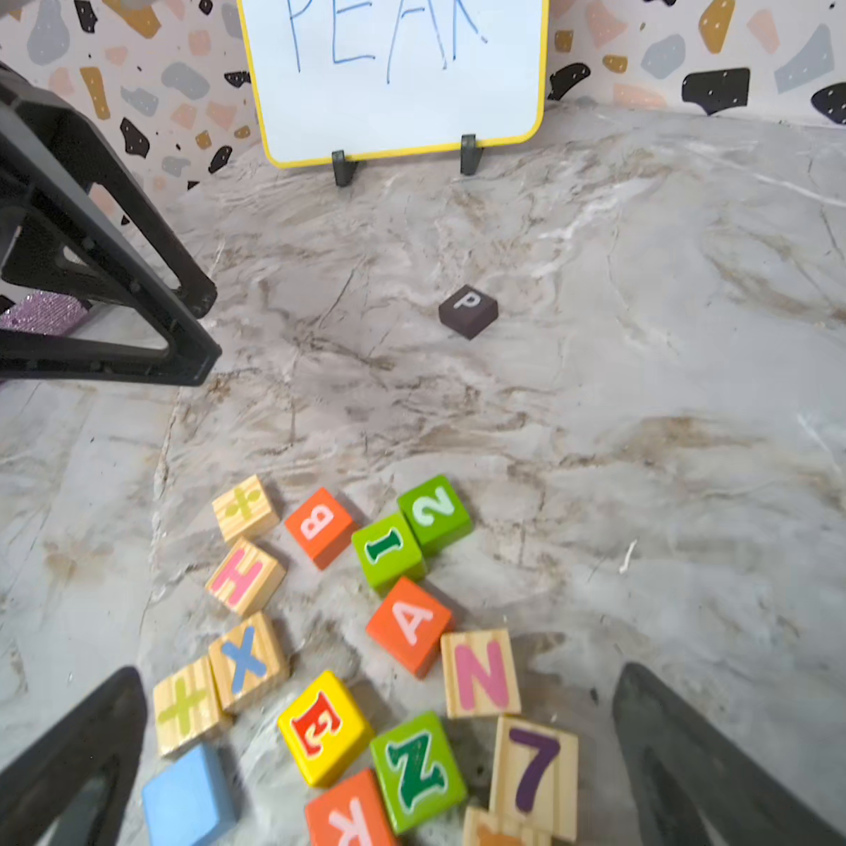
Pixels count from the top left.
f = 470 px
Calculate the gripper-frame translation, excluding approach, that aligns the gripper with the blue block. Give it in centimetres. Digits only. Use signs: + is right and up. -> [-8.1, -12.9]
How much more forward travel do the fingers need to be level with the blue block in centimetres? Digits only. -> 4.6
